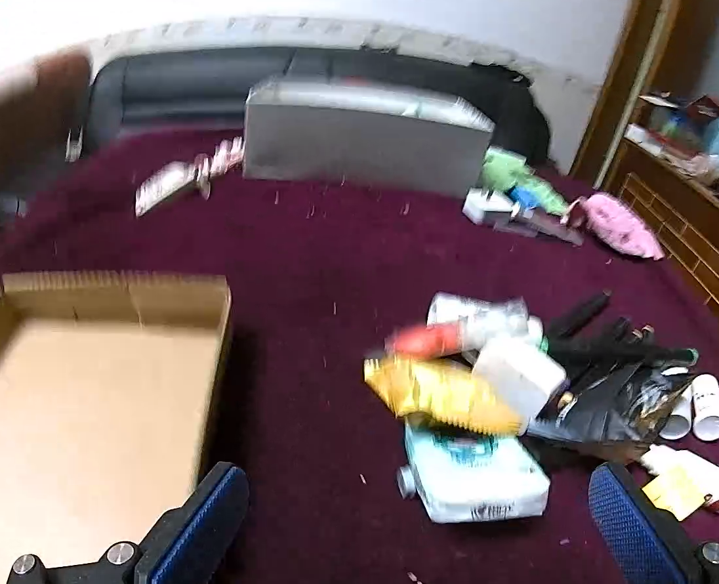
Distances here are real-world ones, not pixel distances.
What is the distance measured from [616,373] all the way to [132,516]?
31.9 centimetres

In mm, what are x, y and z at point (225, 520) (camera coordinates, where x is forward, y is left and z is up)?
(88, 37, -57)

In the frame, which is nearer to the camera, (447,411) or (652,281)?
(447,411)

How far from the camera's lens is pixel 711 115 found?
80.7 cm

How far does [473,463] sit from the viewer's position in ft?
0.55

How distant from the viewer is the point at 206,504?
8.3cm

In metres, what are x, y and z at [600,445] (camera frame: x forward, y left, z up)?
(0.195, -0.142, -0.088)

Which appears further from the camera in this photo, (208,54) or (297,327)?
(208,54)

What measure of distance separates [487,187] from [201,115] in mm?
1211

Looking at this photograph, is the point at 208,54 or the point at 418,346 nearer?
the point at 418,346

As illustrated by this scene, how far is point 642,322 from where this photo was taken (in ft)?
1.19

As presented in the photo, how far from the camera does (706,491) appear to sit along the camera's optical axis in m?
0.17

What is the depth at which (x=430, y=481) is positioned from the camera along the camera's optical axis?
159 mm

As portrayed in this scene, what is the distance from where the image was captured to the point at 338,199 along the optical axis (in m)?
0.46

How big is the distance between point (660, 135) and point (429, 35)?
3.125ft

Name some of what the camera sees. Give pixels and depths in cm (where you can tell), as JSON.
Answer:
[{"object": "maroon bench", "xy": [316, 274], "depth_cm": 34.3}, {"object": "open cardboard box", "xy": [53, 432]}]

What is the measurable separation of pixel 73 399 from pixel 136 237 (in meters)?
0.20

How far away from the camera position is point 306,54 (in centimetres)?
128.7
